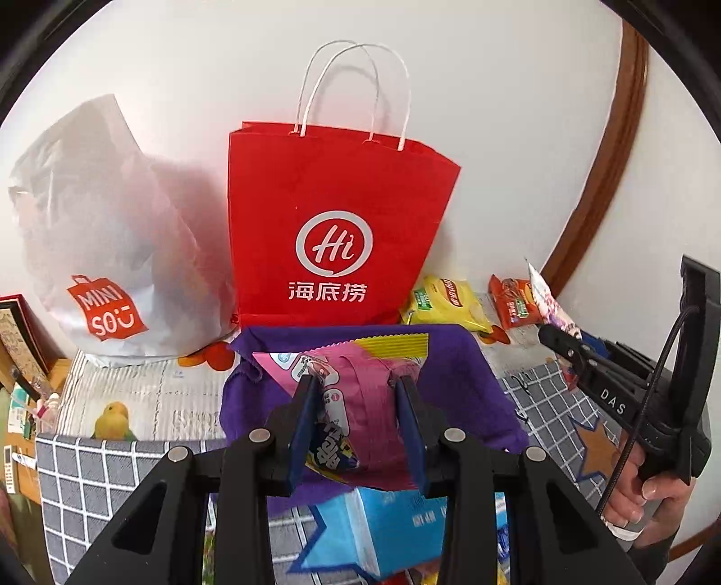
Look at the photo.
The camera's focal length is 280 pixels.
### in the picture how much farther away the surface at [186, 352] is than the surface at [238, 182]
Roughly 95 mm.

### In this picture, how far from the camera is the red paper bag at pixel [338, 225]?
Roughly 276 mm.

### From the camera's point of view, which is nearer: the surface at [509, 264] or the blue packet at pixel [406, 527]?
The blue packet at pixel [406, 527].

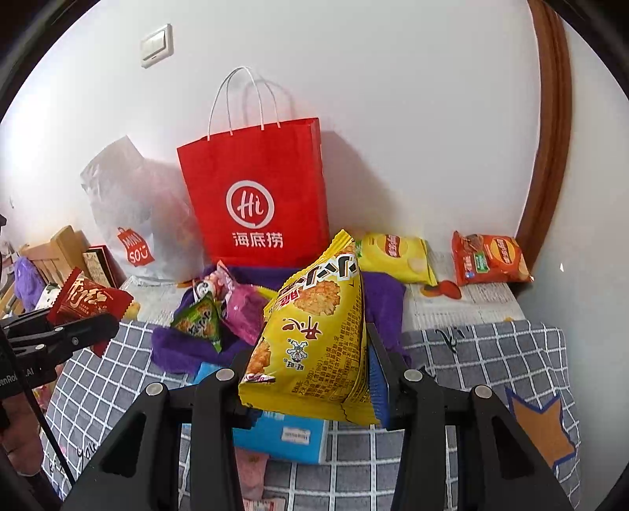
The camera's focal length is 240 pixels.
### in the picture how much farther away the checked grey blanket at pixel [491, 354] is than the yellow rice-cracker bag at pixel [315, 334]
Roughly 188 mm.

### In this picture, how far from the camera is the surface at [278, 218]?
Roughly 369 mm.

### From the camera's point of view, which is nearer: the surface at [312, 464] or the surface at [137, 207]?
The surface at [312, 464].

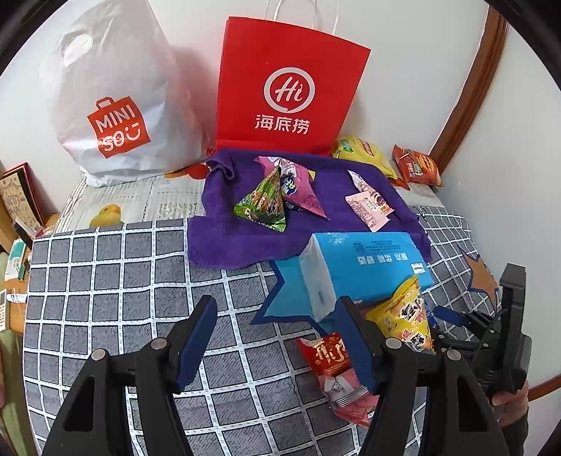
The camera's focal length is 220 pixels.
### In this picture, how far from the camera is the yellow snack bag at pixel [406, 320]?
Roughly 186 mm.

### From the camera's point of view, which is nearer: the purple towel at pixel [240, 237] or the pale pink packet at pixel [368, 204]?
The purple towel.

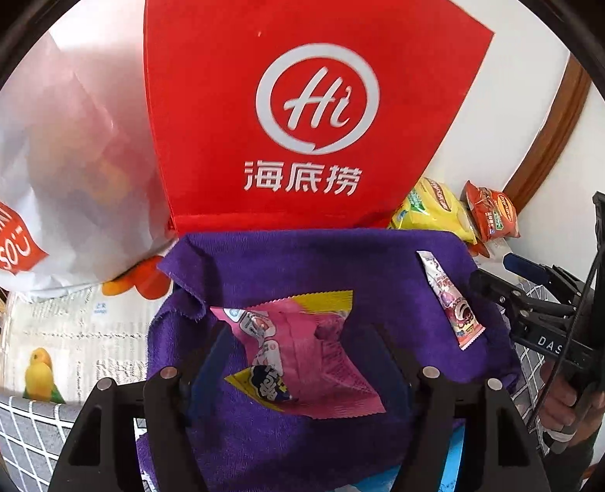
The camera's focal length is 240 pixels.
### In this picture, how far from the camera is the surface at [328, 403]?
Roughly 117 mm.

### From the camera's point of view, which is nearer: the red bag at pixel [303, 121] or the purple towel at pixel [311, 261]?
The red bag.

